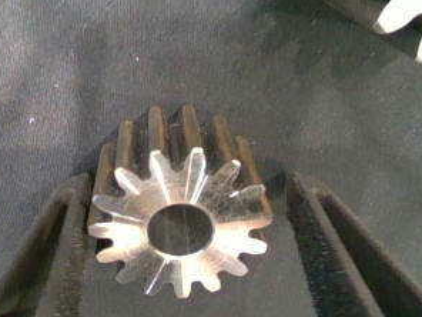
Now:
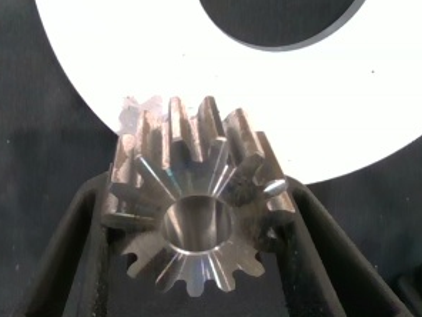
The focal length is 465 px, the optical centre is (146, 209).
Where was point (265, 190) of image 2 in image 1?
moved
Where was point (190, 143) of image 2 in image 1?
moved
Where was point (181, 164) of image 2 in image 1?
moved
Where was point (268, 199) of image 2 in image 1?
moved
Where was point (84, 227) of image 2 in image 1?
on the gripper
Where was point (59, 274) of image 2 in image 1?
on the gripper
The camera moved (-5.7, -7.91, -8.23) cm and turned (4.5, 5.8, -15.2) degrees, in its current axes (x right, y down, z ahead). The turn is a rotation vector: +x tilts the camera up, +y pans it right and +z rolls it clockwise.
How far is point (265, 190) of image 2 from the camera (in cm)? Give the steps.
Match in image 1: it moved, so can't triangulate
Depth ≈ 9.7 cm
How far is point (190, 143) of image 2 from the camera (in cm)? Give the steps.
Match in image 1: it moved, so can't triangulate
Depth ≈ 10.0 cm
